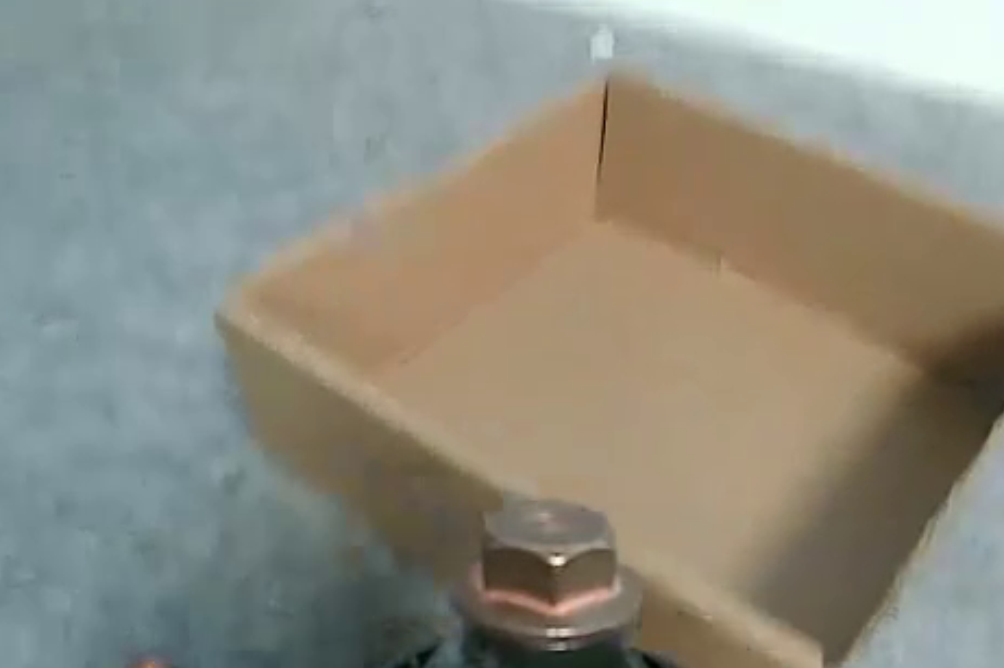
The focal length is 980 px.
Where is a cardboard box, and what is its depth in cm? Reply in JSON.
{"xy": [423, 501], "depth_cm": 21.1}
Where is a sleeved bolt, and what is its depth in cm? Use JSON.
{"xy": [545, 566], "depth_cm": 10.0}
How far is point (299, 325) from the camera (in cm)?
24.0
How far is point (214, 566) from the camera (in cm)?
23.4
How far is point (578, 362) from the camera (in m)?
0.284
